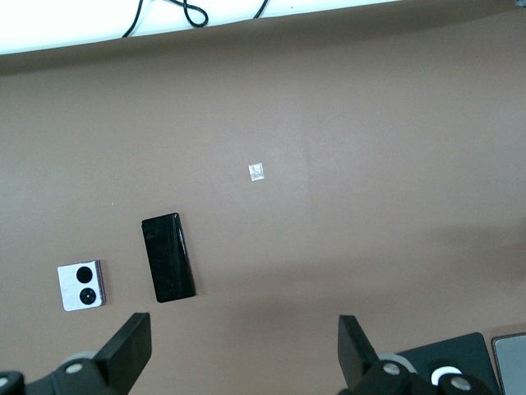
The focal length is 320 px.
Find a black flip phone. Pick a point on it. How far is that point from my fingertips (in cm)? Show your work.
Where the fingertips would meet: at (245, 321), depth: about 16.4 cm
Black flip phone: at (173, 277), depth: about 58.6 cm
Forward = object depth - fingertip depth = 58.6 - 16.4 = 42.2 cm
Right of the fingertips: about -16.0 cm
Down from the fingertips: about 7.9 cm
Straight-line distance = sqrt(forward^2 + right^2 + down^2) = sqrt(42.2^2 + (-16.0)^2 + 7.9^2) = 45.8 cm
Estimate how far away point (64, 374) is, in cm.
10.0
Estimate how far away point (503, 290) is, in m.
0.557
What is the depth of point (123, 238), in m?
0.599
